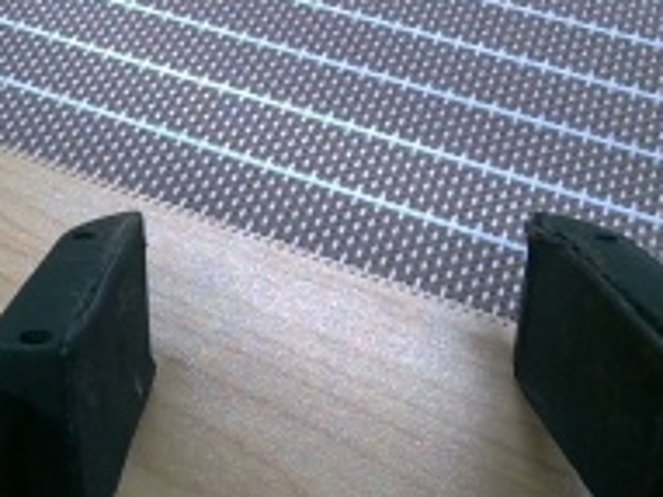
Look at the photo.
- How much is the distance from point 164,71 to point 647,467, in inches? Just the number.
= 4.0
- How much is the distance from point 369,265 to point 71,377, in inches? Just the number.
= 2.3
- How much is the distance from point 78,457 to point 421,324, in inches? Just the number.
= 2.3
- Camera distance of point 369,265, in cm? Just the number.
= 11.7
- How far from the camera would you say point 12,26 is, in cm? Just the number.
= 14.0
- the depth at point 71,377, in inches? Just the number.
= 2.6
